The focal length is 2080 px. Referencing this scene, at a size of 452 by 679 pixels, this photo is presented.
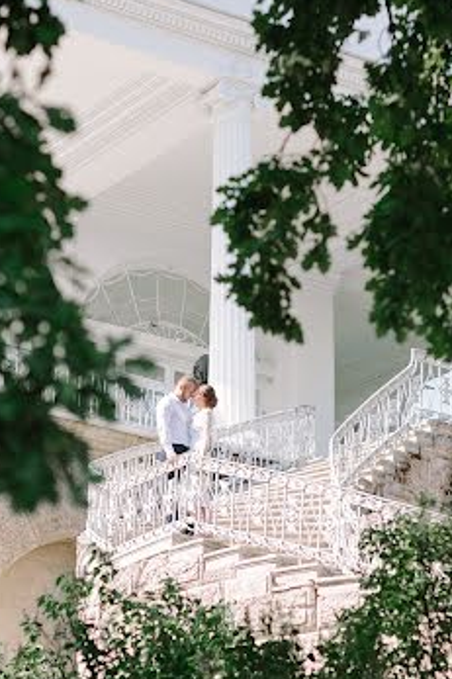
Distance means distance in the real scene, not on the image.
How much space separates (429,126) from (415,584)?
2.56 metres

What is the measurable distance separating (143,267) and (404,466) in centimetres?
962

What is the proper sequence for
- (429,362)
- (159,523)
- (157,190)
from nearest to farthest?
(159,523)
(429,362)
(157,190)

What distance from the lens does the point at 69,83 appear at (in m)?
25.5

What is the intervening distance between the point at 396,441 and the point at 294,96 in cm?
1188

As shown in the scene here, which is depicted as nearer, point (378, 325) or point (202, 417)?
point (378, 325)

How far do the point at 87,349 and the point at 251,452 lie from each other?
1633 centimetres

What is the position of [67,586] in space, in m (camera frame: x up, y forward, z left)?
(-1.25, 10.52, 0.80)

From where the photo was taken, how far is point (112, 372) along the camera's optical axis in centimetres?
523

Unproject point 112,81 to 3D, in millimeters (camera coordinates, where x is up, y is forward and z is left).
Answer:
(3129, 25378, 1376)

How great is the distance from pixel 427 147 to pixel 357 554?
24.7ft

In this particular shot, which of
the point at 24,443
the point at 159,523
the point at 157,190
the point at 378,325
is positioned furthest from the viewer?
the point at 157,190

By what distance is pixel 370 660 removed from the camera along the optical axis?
32.5ft

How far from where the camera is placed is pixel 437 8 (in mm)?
8602

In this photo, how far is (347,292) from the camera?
3089cm

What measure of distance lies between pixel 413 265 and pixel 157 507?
1033 centimetres

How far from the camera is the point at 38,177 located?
18.8ft

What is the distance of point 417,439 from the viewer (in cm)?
2039

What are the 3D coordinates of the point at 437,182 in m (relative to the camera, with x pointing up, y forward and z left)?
(0.62, 8.31, -0.84)

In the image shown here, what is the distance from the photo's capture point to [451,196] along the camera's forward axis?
8520 mm

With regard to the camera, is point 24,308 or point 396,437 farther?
point 396,437

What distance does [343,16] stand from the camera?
844 centimetres

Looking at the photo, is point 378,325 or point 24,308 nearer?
point 24,308
